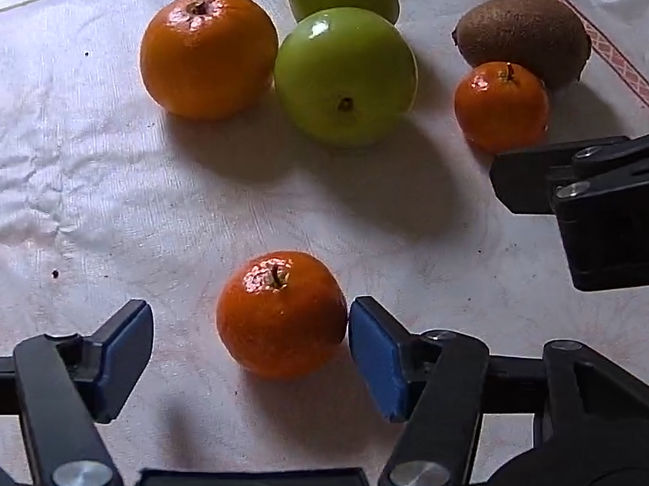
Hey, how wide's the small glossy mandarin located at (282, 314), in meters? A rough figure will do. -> 0.03 m.
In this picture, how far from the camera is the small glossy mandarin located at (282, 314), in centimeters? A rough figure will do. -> 14 cm.
